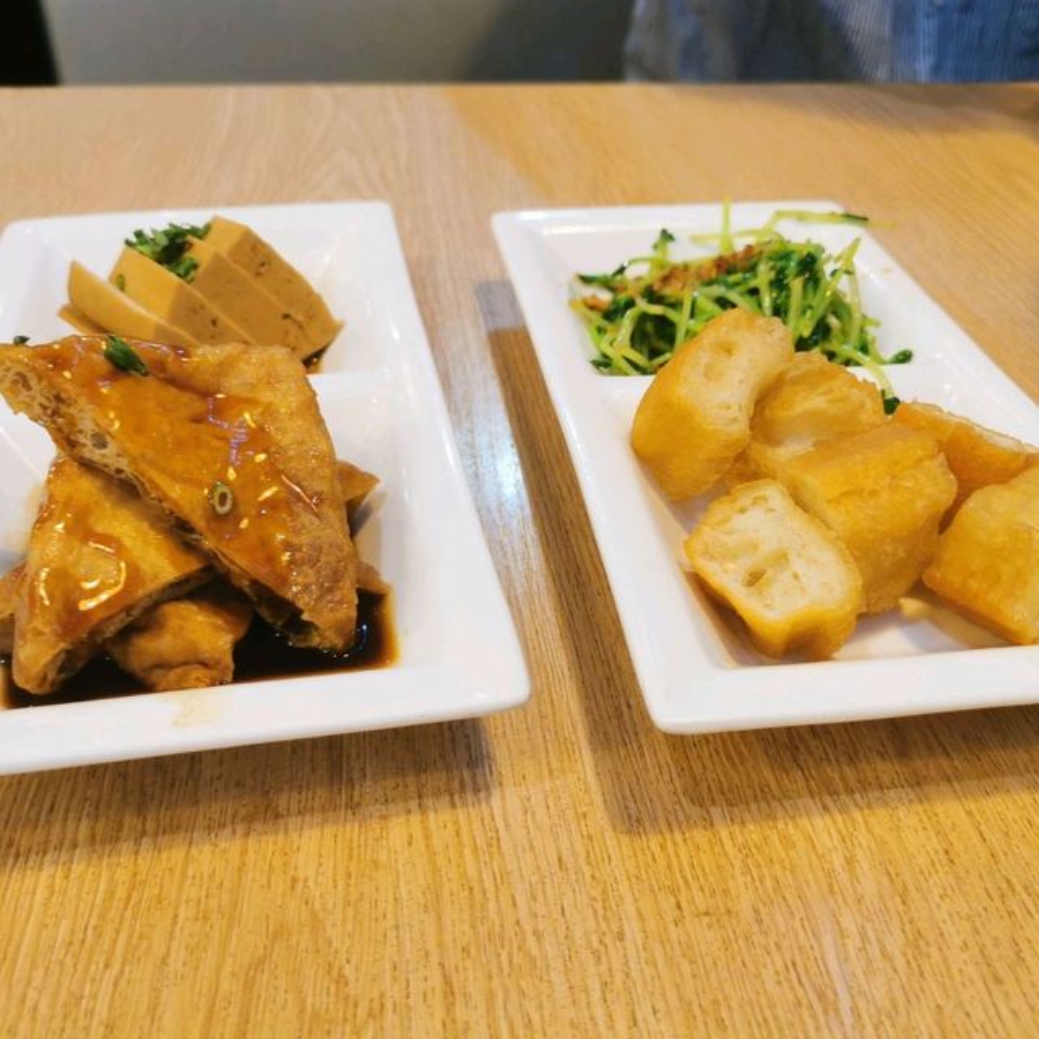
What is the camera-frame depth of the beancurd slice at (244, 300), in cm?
38.0
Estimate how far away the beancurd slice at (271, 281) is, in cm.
38.9
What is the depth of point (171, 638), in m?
0.26
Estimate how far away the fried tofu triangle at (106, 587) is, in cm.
25.4
